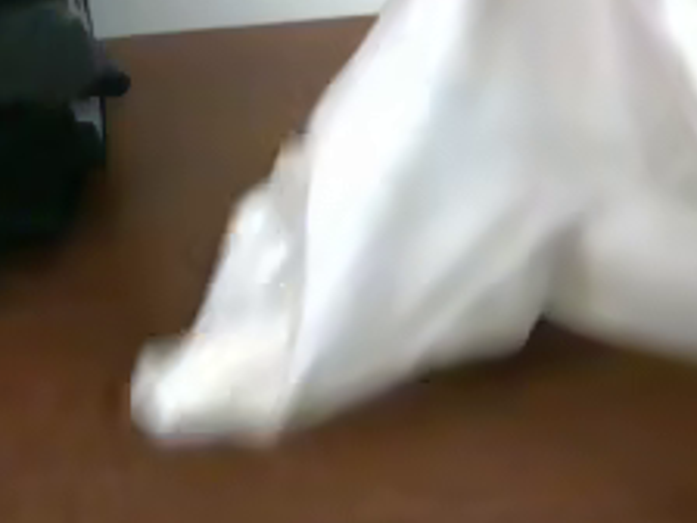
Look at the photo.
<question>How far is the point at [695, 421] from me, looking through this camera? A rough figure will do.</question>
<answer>33 centimeters</answer>
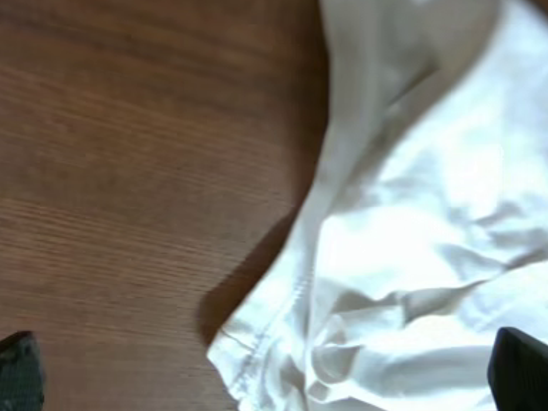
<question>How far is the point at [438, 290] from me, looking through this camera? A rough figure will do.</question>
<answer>21 centimeters</answer>
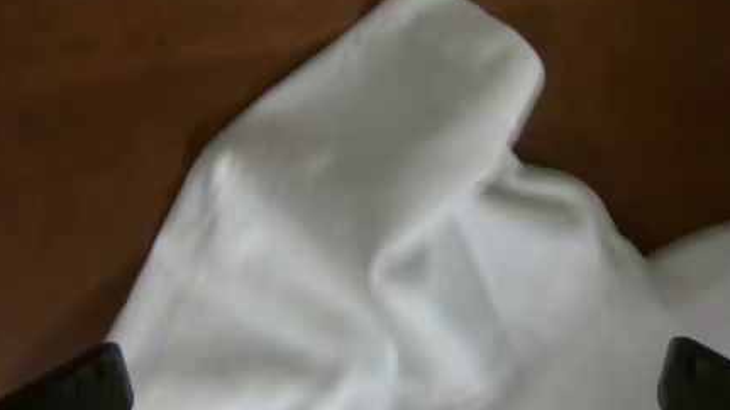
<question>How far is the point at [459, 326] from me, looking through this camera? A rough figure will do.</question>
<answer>20 centimeters</answer>
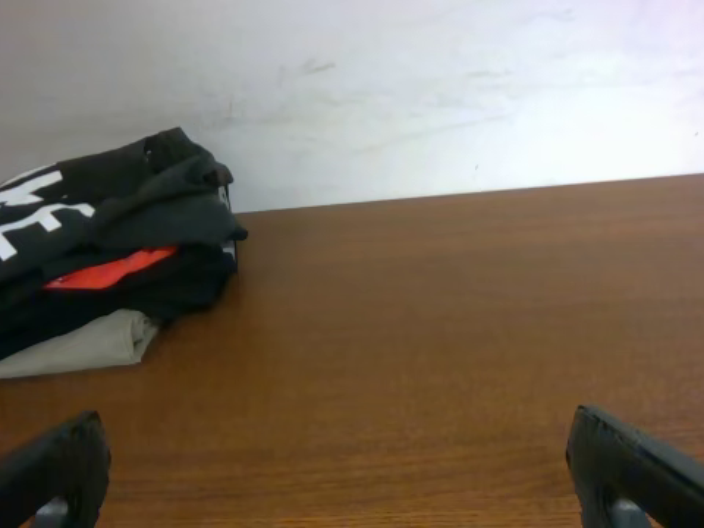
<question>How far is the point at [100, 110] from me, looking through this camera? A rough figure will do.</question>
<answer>57 centimeters</answer>
